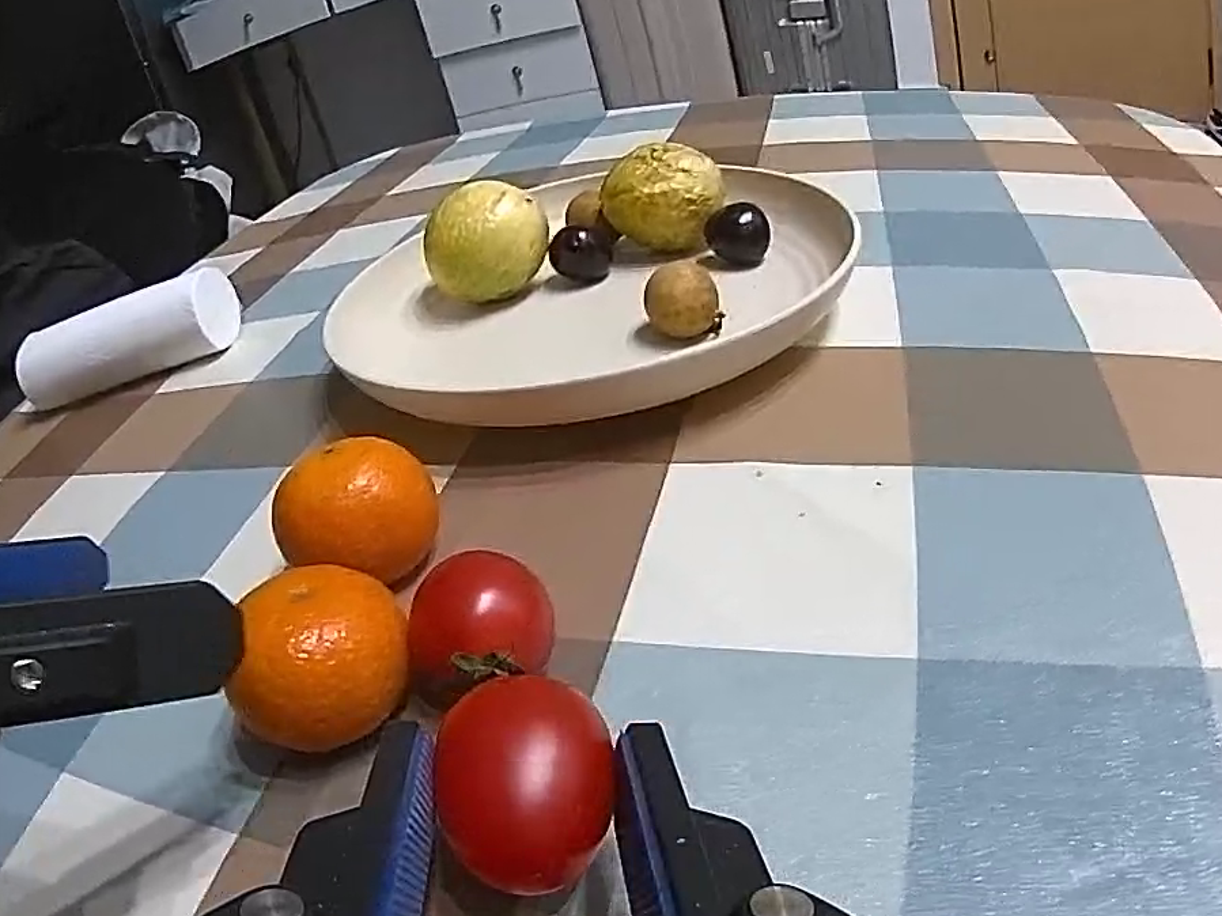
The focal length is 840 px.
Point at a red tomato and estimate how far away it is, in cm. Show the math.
Location: (522, 752)
Opposite edges: (524, 676), (524, 894)
Size in the image = 894 - 676 = 218 px
Physical size: about 3.3 cm
Depth = focal length * physical size / size in the image = 840 * 3.3 / 218 = 12.7 cm
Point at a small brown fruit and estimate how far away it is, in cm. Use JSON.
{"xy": [681, 298], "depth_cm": 25.4}
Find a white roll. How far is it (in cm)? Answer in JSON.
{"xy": [176, 322], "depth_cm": 36.5}
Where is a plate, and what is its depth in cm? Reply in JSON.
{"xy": [560, 354], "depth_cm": 28.5}
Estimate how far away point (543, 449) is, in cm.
24.8
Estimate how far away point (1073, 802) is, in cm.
12.1
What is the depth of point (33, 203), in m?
0.69
